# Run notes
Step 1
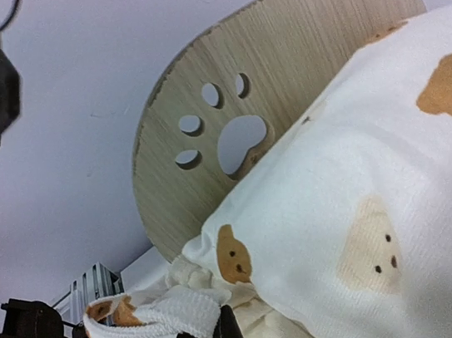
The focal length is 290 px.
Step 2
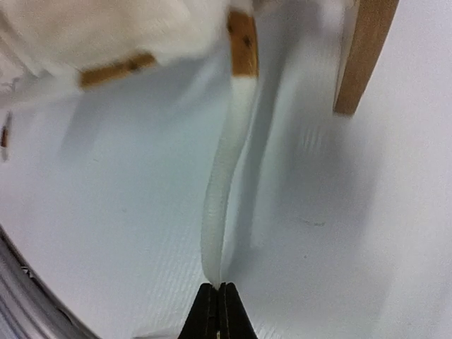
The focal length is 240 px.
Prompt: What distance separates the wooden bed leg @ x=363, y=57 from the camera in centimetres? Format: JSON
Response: {"value_cm": 7.7}

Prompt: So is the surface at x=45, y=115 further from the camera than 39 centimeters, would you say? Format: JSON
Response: {"value": false}

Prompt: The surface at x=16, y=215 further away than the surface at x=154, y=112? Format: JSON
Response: {"value": true}

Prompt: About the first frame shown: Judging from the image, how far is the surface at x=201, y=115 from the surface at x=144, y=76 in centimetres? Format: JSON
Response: {"value_cm": 24.7}

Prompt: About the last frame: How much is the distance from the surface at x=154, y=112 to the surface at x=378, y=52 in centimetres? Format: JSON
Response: {"value_cm": 14.3}

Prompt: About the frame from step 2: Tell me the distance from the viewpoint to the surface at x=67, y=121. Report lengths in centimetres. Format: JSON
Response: {"value_cm": 19.8}

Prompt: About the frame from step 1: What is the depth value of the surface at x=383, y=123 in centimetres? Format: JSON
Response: {"value_cm": 9.5}

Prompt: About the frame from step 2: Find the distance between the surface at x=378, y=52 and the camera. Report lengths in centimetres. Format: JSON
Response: {"value_cm": 7.1}

